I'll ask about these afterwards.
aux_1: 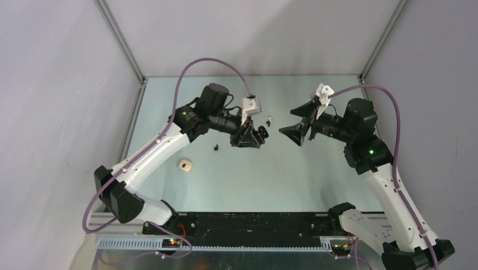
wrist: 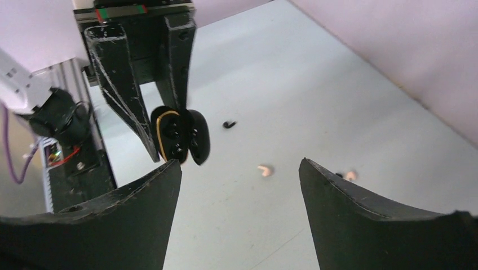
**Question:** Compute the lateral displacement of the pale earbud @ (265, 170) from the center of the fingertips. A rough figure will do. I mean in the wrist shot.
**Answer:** 2 inches to the right

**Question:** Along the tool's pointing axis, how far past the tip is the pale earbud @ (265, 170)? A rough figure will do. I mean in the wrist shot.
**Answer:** 7 inches

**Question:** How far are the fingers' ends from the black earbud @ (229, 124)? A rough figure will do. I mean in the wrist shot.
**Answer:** 17 inches

